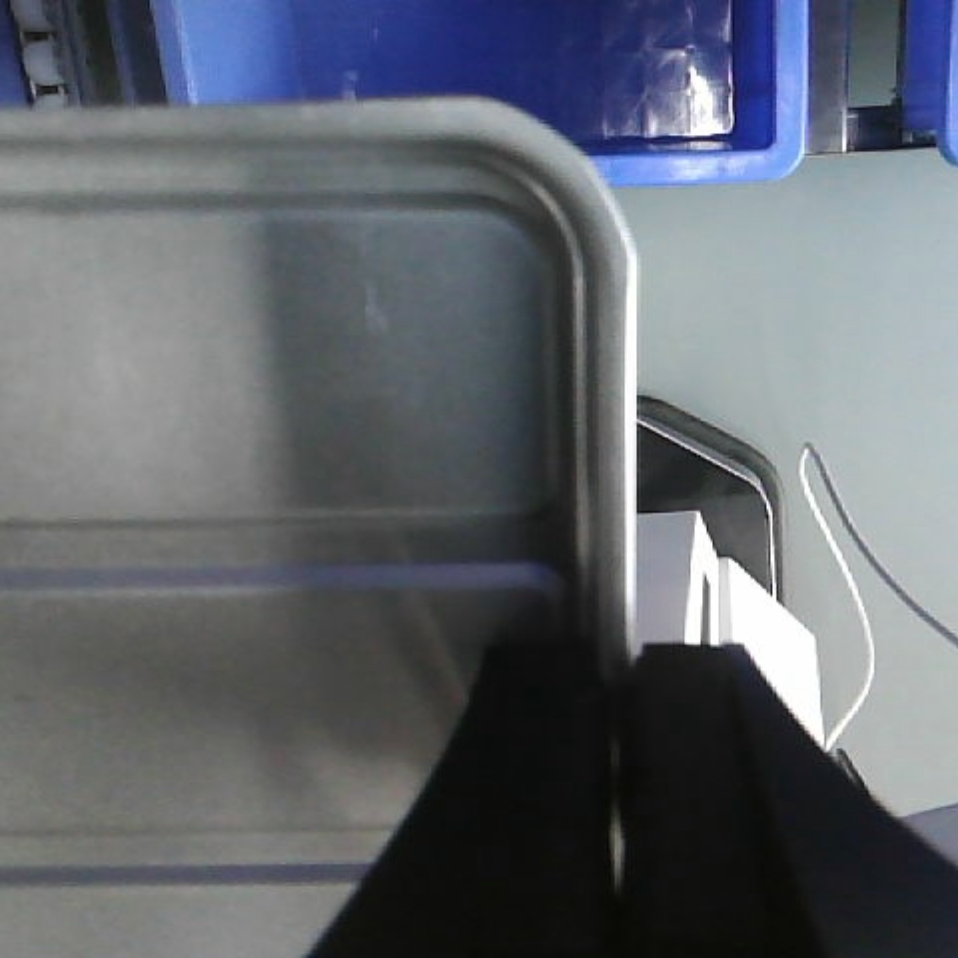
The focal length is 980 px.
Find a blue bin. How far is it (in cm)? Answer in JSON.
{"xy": [677, 90], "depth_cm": 73.6}
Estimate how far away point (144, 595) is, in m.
0.112
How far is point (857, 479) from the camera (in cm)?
110.2
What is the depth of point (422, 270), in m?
0.114
